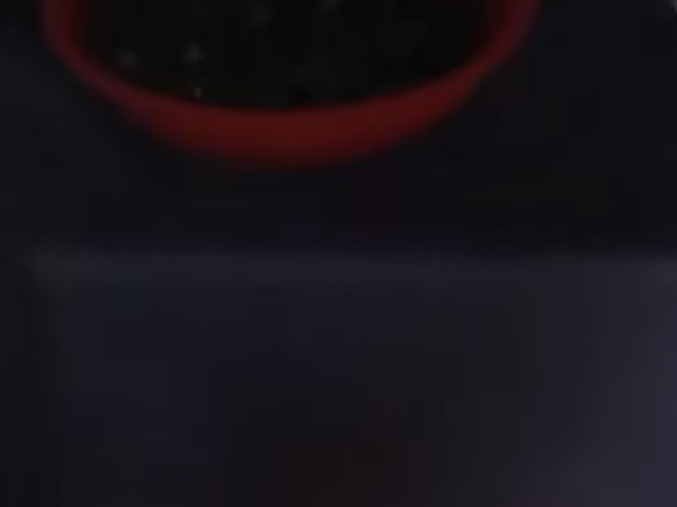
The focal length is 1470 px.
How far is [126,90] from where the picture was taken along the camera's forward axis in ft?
2.431

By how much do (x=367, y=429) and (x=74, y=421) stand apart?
0.137m

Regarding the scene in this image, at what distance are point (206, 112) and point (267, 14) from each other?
9.0cm

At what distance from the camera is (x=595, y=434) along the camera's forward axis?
2.366 ft

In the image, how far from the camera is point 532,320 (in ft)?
2.311

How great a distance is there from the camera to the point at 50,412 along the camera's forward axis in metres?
0.663

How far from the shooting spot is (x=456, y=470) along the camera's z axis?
72.1 centimetres

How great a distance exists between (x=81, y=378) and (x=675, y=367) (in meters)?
0.276

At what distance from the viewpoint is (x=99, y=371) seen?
65.6 centimetres

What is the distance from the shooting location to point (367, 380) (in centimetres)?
69.6

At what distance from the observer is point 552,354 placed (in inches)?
27.92

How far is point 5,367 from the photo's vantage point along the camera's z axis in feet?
2.117

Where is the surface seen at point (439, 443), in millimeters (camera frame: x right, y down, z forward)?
(46, 89, 715)

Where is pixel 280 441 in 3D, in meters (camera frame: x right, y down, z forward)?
(-0.028, 0.087, 0.699)

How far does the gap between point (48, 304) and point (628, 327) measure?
26.9cm

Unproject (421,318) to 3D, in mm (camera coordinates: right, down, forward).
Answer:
(37, 30, 700)

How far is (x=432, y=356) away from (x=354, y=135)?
0.110 meters

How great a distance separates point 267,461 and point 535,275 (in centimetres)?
15.2
